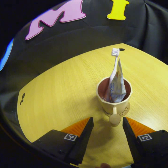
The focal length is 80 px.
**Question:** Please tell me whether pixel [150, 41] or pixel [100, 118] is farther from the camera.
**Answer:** Pixel [150, 41]

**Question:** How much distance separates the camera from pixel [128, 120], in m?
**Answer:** Approx. 0.10 m

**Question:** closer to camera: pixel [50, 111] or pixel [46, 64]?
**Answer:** Pixel [50, 111]

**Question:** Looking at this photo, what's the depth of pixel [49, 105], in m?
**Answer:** Approx. 0.29 m

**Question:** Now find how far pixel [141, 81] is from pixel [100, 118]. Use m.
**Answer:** Approx. 0.22 m

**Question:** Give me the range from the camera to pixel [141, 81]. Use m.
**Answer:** Approx. 0.22 m

